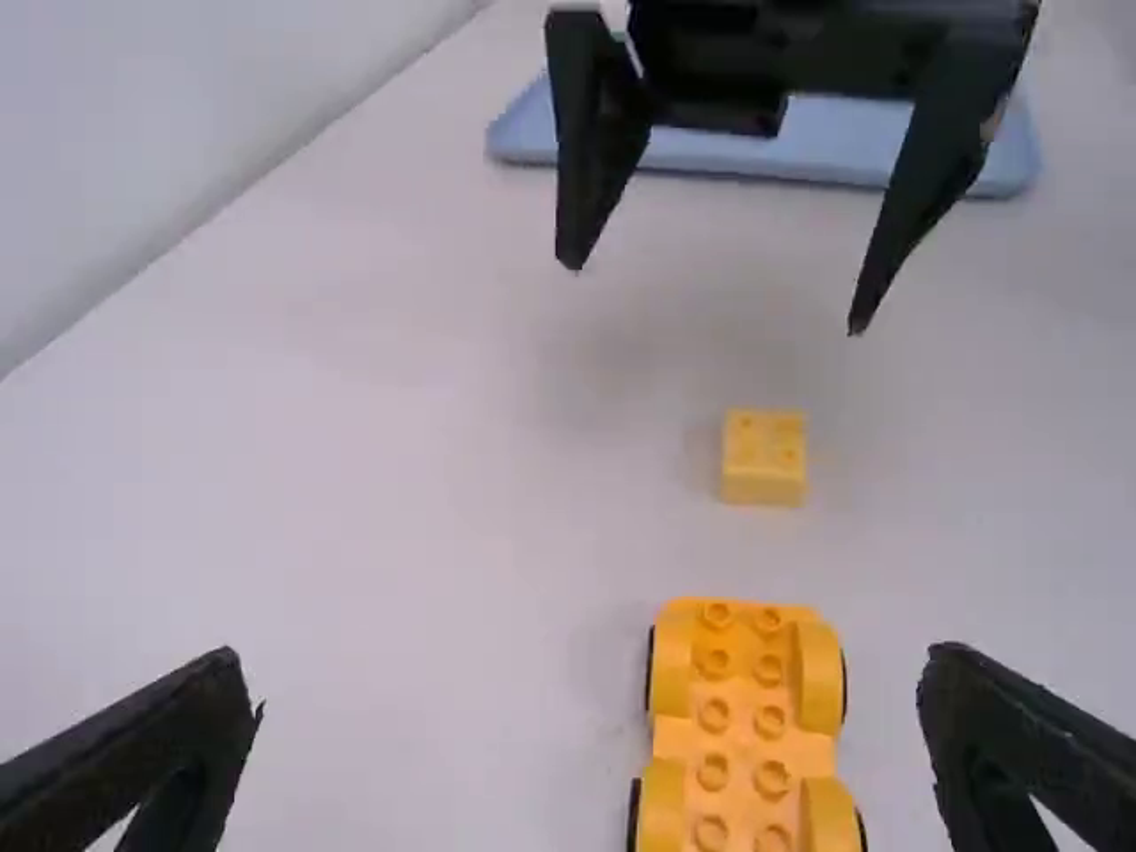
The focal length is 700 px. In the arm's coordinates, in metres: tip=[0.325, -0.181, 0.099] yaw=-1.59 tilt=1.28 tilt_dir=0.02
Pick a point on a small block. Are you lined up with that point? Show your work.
Small block: pixel (764, 457)
Where the gripper would land, going straight down: below the picture
Error right in the picture ≈ 0.056 m
Error up in the picture ≈ 0.148 m
Picture right, in the arm's axes = (cos(yaw), sin(yaw)) = (cos(-1.59), sin(-1.59)) = (-0.019, -1.000)
Picture up, in the arm's axes = (-sin(yaw), cos(yaw)) = (1.000, -0.019)
Move = error right * picture right + error up * picture up = 0.056 * (-0.019, -1.000) + 0.148 * (1.000, -0.019) = (0.147, -0.059) m
New position = tip + move = (0.325, -0.181) + (0.147, -0.059) = (0.472, -0.240) m
Distance to move = sqrt(0.147^2 + (-0.059)^2) = 0.158 m
Lined up (within 0.02 m)? 0.158 >= 0.02, so no
